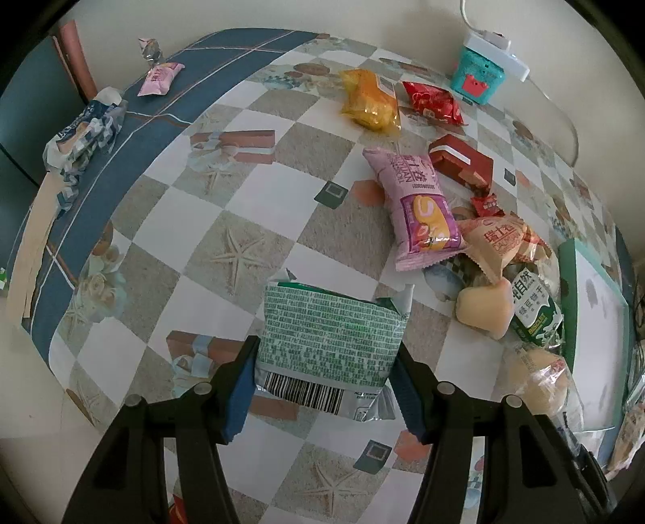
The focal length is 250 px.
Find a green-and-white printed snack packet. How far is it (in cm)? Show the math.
Location: (329, 335)
Opposite edges: (261, 336), (396, 354)
Apparent span = sqrt((396 - 261)**2 + (354 - 336)**2) = 136 px
Actual span ~ 5.5 cm
Distance = focal length * actual span / apparent span = 250 * 5.5 / 136 = 10.1 cm
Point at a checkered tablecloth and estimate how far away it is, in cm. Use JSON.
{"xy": [250, 169], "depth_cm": 19.2}
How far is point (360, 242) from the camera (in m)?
0.180
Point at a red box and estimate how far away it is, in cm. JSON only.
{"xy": [460, 161], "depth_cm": 18.9}
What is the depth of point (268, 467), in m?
0.126
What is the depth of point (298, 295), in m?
0.100
